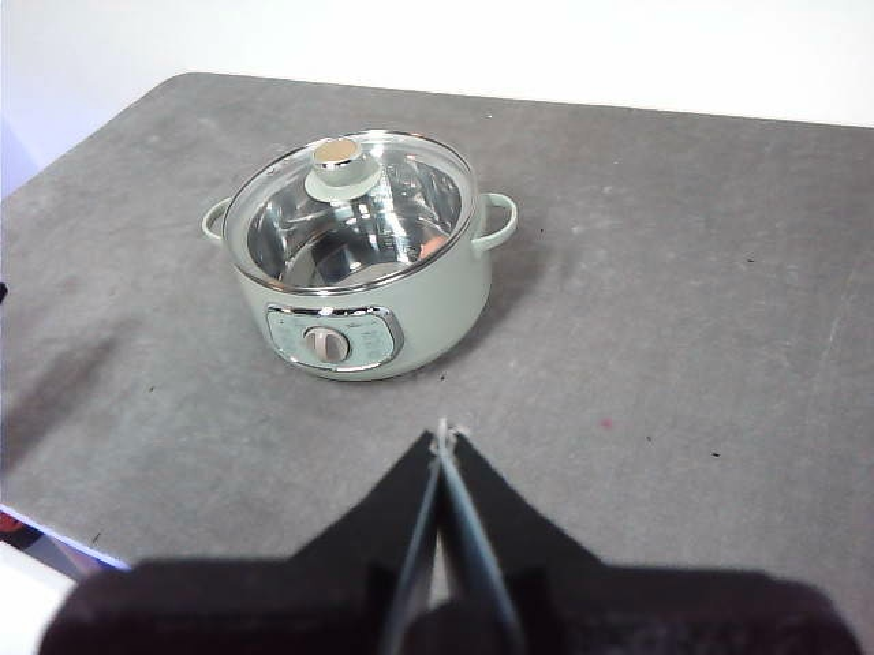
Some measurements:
**is the pot seen at <357, 242> thinner than 500 millimetres across
(yes/no)**
yes

**Find which of the lid seen at <372, 214> and the knob seen at <325, 341> lies farther from the camera.**
the lid

**what is distance of the pot seen at <357, 242> to the camera**
679 millimetres

